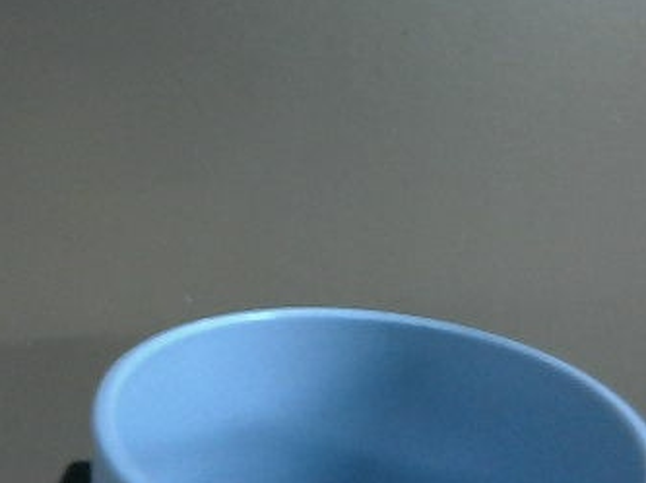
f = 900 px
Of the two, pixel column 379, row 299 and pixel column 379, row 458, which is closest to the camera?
pixel column 379, row 458
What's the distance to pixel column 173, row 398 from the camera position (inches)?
6.8
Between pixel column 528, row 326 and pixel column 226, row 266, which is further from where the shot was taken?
pixel column 528, row 326
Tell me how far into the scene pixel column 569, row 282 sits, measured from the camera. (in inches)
9.0
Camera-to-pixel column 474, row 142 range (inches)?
8.4
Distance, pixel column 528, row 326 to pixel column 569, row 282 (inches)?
0.6
